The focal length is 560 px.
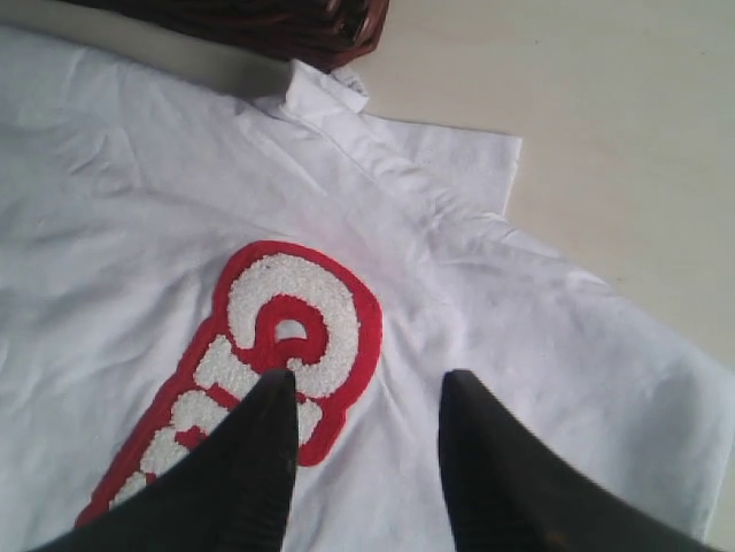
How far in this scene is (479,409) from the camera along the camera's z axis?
0.320ft

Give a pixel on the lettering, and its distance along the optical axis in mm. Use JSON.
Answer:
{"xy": [288, 328], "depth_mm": 274}

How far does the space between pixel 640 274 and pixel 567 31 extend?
4.68 inches

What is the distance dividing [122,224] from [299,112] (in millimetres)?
109

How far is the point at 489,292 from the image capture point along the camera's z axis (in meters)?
0.264

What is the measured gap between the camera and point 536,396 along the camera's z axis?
0.257m

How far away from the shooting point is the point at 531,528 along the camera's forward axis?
0.065 meters

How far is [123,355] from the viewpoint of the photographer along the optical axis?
286 millimetres

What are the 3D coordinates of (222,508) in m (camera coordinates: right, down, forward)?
(-0.017, 0.031, 0.069)

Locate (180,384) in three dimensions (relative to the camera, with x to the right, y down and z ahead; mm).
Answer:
(-91, 64, 281)

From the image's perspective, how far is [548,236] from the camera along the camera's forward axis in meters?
0.263

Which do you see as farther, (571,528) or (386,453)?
(386,453)

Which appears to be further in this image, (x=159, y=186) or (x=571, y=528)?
(x=159, y=186)

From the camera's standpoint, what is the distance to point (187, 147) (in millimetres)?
295

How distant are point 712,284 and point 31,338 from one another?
327mm

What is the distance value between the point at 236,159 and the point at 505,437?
9.20 inches

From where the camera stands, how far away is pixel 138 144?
0.300 metres
